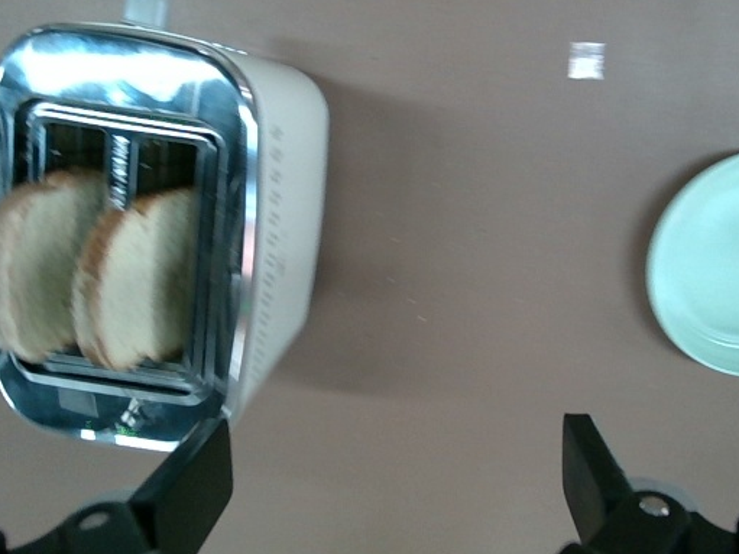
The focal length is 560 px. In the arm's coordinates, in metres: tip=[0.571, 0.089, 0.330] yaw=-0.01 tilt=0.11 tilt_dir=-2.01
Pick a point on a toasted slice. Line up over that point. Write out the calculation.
Toasted slice: pixel (33, 236)
Where the gripper would land: (441, 215)
Error right in the picture ≈ -0.204 m
Error up in the picture ≈ 0.031 m, ignoring height (the point only appears below the landing spot because of the viewpoint)
Picture right, in the arm's axes = (cos(yaw), sin(yaw)) = (cos(-0.01), sin(-0.01)) = (1.000, -0.010)
Picture up, in the arm's axes = (-sin(yaw), cos(yaw)) = (0.010, 1.000)
Move = error right * picture right + error up * picture up = -0.204 * (1.000, -0.010) + 0.031 * (0.010, 1.000) = (-0.204, 0.033) m
New position = tip + move = (0.571, 0.089) + (-0.204, 0.033) = (0.367, 0.122) m
Length of the move = sqrt((-0.204)^2 + 0.033^2) = 0.207 m
Lined up before moving (within 0.02 m)? 0.207 >= 0.02, so no
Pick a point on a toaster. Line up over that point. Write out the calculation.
Toaster: pixel (162, 110)
Where the gripper would land: (441, 215)
Error right in the picture ≈ -0.142 m
Error up in the picture ≈ 0.094 m
Picture right, in the arm's axes = (cos(yaw), sin(yaw)) = (cos(-0.01), sin(-0.01)) = (1.000, -0.010)
Picture up, in the arm's axes = (-sin(yaw), cos(yaw)) = (0.010, 1.000)
Move = error right * picture right + error up * picture up = -0.142 * (1.000, -0.010) + 0.094 * (0.010, 1.000) = (-0.141, 0.095) m
New position = tip + move = (0.571, 0.089) + (-0.141, 0.095) = (0.430, 0.184) m
Length of the move = sqrt((-0.141)^2 + 0.095^2) = 0.170 m
Lined up before moving (within 0.02 m)? 0.170 >= 0.02, so no
